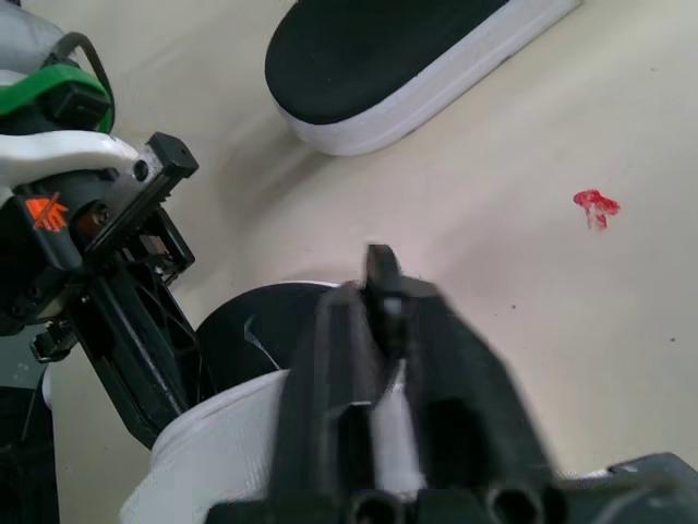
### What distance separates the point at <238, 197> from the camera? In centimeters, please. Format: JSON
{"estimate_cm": 20.2}

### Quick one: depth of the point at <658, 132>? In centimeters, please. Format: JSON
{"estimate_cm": 12.9}

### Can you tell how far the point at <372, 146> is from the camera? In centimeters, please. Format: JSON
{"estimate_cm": 17.4}

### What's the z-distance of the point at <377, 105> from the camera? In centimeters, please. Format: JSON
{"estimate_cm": 15.7}

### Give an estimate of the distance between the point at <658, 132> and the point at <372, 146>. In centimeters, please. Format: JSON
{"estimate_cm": 9.8}

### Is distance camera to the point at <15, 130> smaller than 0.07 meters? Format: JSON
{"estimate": false}

